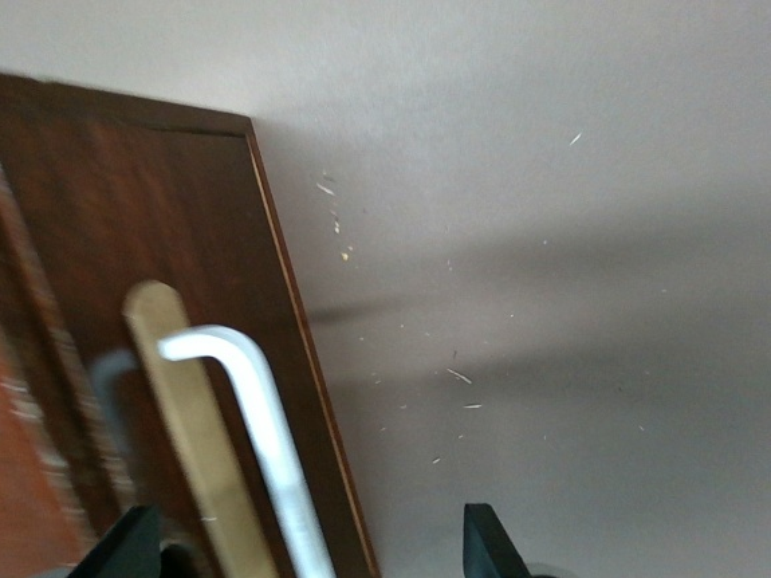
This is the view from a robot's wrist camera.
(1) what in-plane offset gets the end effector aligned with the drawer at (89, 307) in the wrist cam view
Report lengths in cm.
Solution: left by 6.8 cm, up by 6.9 cm
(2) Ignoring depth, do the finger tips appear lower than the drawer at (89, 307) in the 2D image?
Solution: yes
